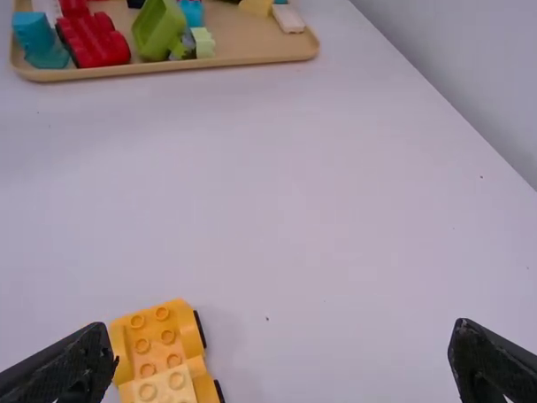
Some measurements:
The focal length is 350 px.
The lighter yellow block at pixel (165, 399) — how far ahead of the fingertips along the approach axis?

5.2cm.

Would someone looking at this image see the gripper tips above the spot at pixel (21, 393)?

Yes.

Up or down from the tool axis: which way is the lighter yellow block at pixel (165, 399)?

Down.

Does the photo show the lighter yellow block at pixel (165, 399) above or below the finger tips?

Below.

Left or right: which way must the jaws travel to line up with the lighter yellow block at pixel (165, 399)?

Left.

